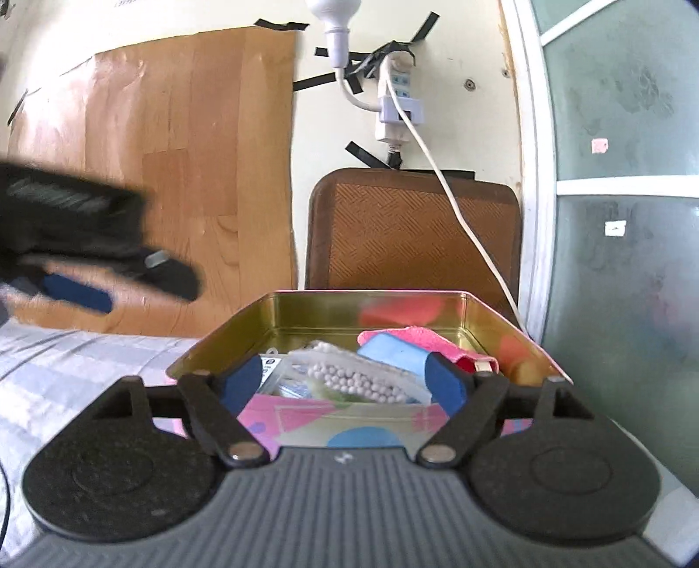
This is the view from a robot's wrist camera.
Question: Which is closer: the taped power strip at (393,101), pixel (438,198)?
Answer: taped power strip at (393,101)

Question: If I'm looking through this camera, how far away is pixel (565,282) in centimetres? Round it. Digits only.
Answer: 43

Question: What distance is pixel (197,118) from the camera at in centimetres? Round it. Digits only.
Answer: 42

Question: Estimate the true distance between pixel (552,82) and the taped power strip at (393,101). Answer in centimetres. Round it. Digits only.
Answer: 31

Question: How much distance separates the camera from pixel (552,82) in centimetres? Round it. Digits only.
Answer: 39

Question: how far away is pixel (565,282) from pixel (190,86)
Answer in centimetres. Round it. Digits only.
Answer: 68

Question: How far off is pixel (112,315) from whoever took this picture in centimetres? Round it. Digits only.
Answer: 45

